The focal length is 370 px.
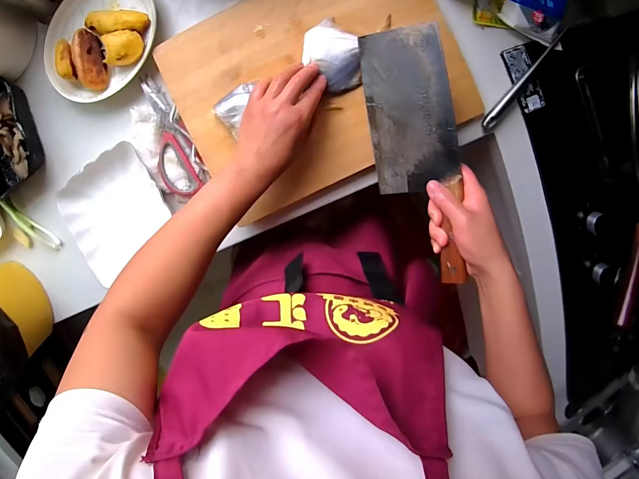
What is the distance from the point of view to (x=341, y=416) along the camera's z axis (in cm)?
23.5

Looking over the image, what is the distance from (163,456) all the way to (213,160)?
1.231 feet

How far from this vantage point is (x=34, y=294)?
1.559ft

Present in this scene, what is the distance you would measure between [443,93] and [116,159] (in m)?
0.438

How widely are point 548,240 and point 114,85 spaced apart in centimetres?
72.9

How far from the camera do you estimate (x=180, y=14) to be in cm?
43.2

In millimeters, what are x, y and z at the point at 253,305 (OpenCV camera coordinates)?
(-55, 56, 305)

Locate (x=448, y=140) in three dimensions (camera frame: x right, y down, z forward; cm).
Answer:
(14.3, -10.7, 38.1)

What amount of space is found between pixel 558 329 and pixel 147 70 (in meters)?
0.835

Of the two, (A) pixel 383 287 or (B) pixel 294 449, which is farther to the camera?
(A) pixel 383 287

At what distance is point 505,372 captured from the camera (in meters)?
0.363

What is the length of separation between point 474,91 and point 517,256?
11.89 inches

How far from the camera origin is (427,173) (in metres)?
0.405

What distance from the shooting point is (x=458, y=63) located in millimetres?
446

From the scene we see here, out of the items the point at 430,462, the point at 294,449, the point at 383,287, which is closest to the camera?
the point at 430,462

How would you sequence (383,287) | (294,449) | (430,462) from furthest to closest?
(383,287) > (294,449) > (430,462)

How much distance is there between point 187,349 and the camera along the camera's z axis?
0.256 m

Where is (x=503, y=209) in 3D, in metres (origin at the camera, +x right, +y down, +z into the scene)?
(0.317, -0.048, 0.581)

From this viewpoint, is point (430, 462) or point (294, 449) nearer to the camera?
point (430, 462)

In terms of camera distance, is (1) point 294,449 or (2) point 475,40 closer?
(1) point 294,449

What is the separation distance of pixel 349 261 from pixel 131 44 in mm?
418

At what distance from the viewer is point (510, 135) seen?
1.626ft

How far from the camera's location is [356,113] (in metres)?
0.462
